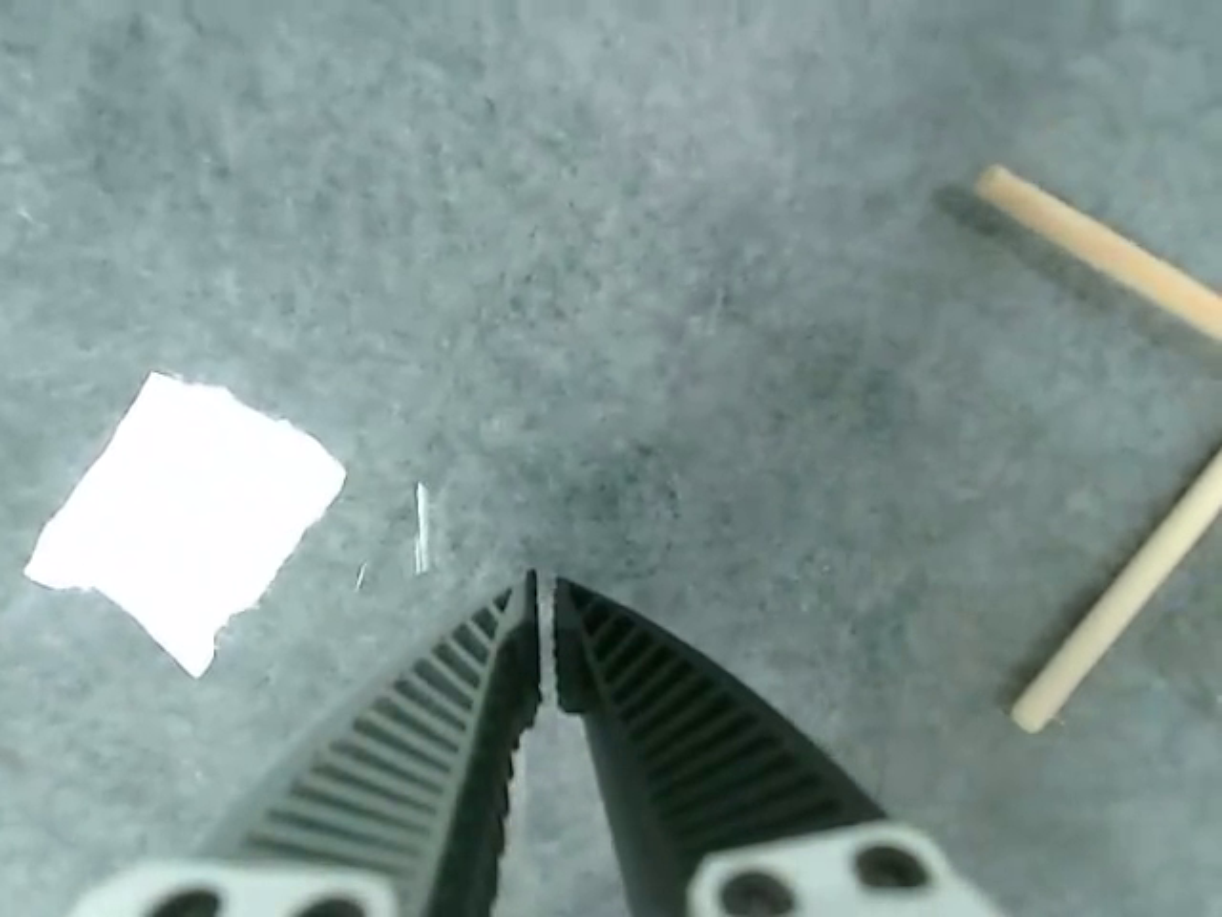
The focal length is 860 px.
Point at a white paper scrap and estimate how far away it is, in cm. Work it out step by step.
Pixel: (184, 512)
Edge pixels: (123, 608), (259, 412)
Size in pixels = √((259 − 123)² + (608 − 412)²) = 239 px
True size ≈ 3.9 cm
Distance from the camera = focal length × true size ÷ size in pixels = 860 × 3.9 ÷ 239 = 14.0 cm
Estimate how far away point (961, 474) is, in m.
0.15
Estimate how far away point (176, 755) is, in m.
0.14
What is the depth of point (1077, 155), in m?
0.14
